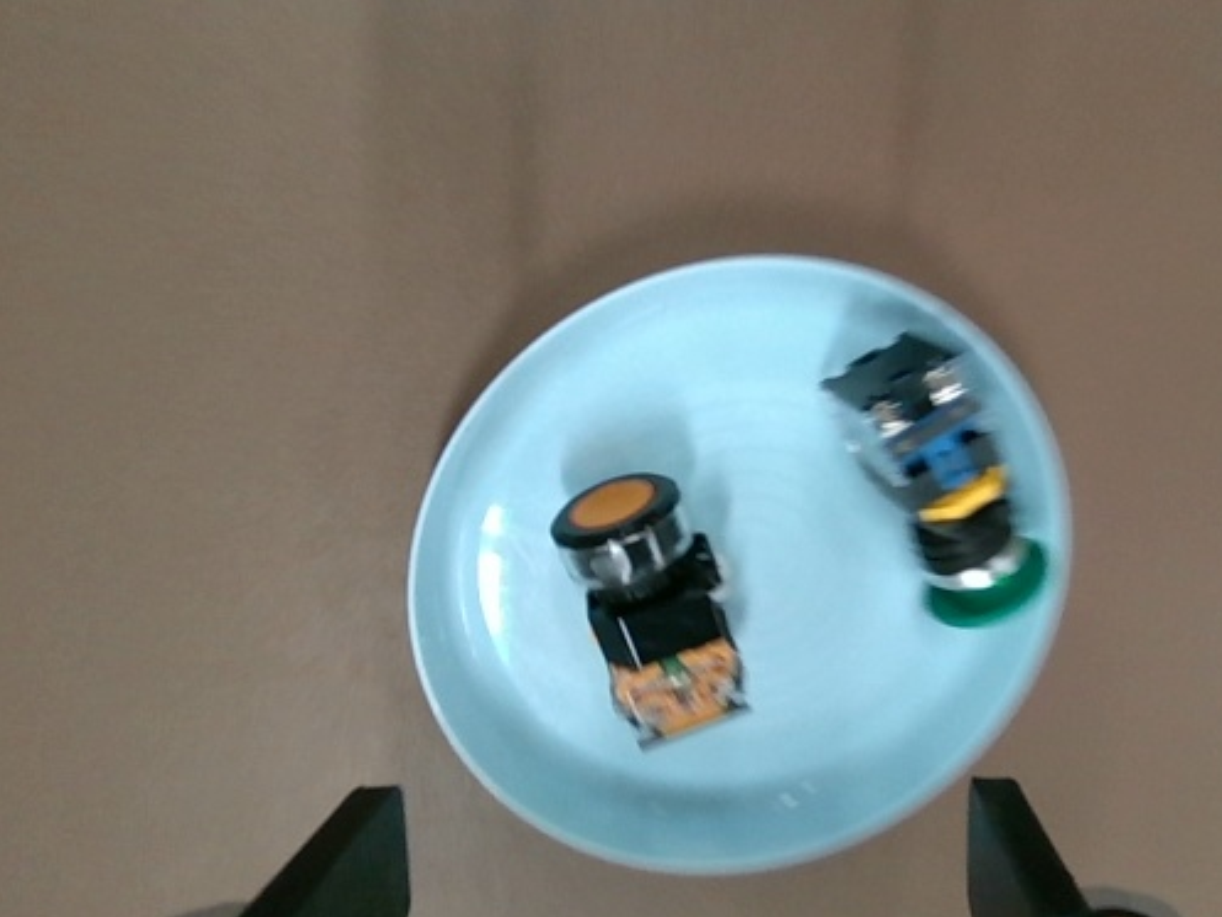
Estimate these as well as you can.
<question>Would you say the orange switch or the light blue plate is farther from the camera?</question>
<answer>The light blue plate</answer>
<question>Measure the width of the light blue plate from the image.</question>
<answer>Approx. 7.3 inches</answer>
